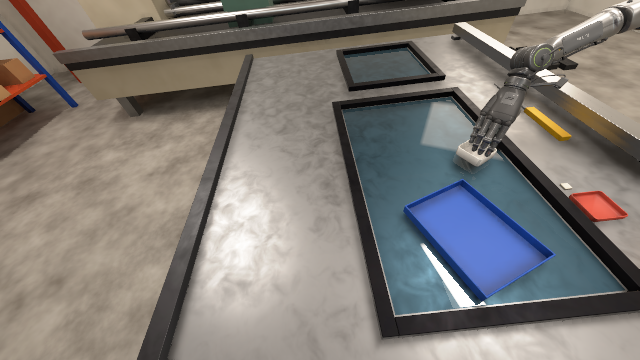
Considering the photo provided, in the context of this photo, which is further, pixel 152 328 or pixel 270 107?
pixel 270 107

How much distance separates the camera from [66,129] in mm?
2921

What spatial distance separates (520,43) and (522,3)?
4.986ft

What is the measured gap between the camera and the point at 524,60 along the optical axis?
26.54 inches

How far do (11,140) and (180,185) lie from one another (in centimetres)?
267.2

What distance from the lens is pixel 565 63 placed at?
280.5 cm

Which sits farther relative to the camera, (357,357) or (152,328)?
(152,328)

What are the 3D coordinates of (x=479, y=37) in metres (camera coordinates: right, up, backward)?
(0.916, 0.818, -1.356)

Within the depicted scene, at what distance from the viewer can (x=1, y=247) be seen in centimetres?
180.8

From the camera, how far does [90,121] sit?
3003 millimetres

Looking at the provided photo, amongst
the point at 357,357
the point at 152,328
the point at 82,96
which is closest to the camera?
the point at 357,357

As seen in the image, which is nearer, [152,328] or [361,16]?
[152,328]

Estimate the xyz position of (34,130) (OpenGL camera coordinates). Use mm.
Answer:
(-3594, 623, -2975)

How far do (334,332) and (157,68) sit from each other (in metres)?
3.048

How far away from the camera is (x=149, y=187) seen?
82.88 inches

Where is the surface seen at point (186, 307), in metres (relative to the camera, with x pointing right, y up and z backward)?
(-0.332, -0.317, -0.588)

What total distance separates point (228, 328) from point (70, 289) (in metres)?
1.758

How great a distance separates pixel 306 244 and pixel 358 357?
28.6 centimetres

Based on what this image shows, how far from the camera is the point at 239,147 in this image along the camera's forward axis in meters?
1.000

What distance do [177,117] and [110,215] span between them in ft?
4.652

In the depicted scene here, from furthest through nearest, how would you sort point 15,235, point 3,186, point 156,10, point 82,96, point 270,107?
point 82,96
point 156,10
point 3,186
point 15,235
point 270,107

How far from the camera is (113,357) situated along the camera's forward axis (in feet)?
4.137

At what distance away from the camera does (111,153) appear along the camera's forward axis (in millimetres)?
2500
